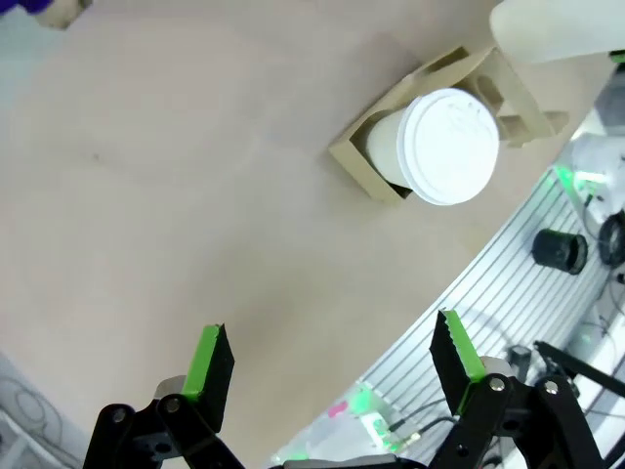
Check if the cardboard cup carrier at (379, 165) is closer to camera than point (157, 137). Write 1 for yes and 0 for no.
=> 1
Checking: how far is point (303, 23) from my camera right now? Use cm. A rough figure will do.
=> Approx. 38 centimeters
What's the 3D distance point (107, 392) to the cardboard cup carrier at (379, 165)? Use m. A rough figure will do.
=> Approx. 0.44 meters
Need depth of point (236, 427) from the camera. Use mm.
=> Approx. 433 millimeters
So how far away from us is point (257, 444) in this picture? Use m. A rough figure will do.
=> Approx. 0.44 meters
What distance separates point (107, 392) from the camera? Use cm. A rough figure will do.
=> Approx. 40 centimeters
